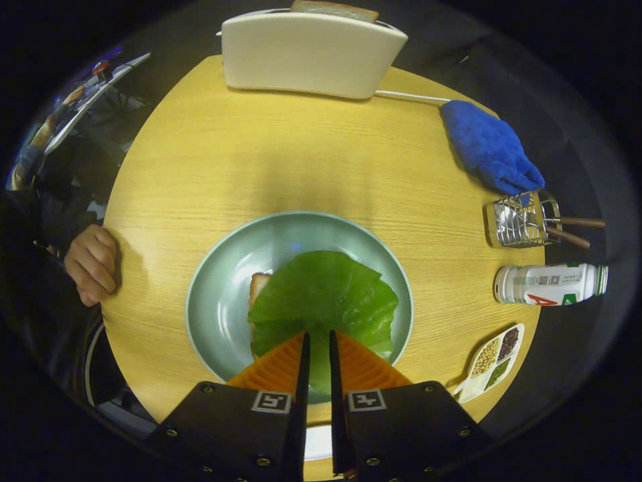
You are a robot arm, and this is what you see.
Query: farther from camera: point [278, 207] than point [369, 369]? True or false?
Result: true
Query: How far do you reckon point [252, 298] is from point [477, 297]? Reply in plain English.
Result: My estimate is 27.7 cm.
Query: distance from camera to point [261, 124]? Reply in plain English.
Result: Point [261, 124] sits about 22.1 cm away.
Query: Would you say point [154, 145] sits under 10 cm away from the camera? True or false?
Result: false
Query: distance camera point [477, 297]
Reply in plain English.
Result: Roughly 23.2 cm from the viewpoint.
